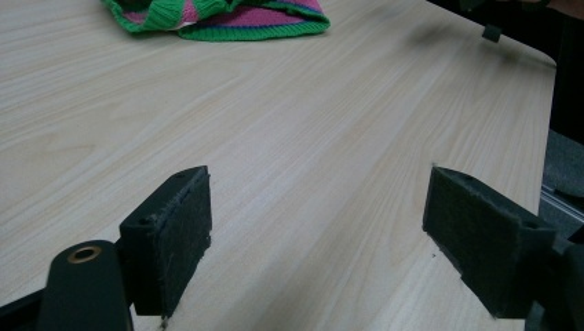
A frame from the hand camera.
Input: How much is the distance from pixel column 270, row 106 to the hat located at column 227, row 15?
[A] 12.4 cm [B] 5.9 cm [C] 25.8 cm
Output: A
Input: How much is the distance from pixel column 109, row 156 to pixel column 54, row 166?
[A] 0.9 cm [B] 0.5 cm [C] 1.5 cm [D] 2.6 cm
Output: D
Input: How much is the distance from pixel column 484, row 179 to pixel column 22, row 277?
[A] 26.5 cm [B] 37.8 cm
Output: A
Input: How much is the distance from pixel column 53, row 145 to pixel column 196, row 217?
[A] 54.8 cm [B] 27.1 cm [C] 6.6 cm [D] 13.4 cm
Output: D
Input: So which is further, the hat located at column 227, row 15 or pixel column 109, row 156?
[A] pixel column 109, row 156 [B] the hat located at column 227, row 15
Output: B
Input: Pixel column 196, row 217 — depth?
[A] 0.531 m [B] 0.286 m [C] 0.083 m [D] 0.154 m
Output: C
